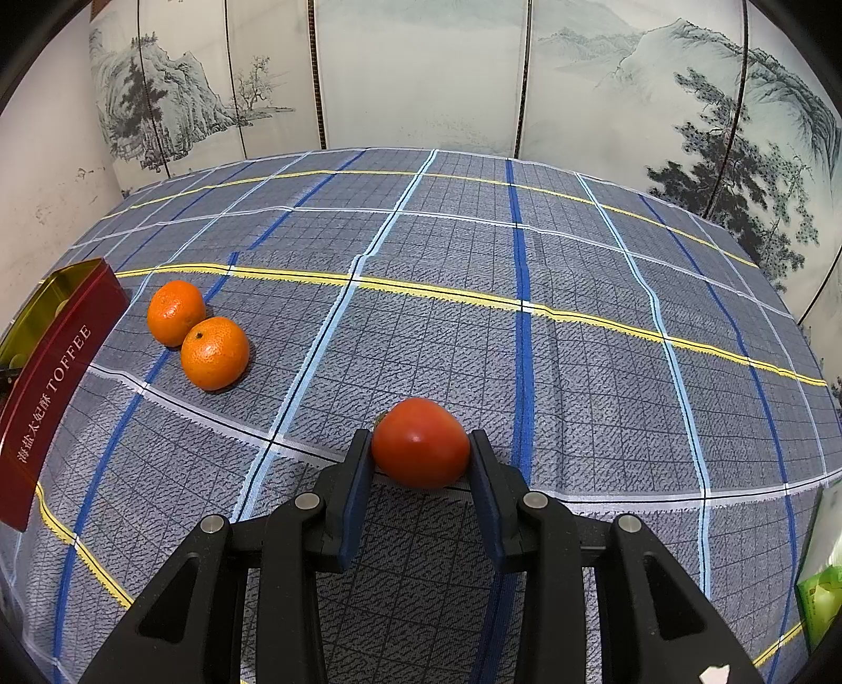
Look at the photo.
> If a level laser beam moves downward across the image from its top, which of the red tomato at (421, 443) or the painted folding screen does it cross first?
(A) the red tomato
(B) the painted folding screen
B
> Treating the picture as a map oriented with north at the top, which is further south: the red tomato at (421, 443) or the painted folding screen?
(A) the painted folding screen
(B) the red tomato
B
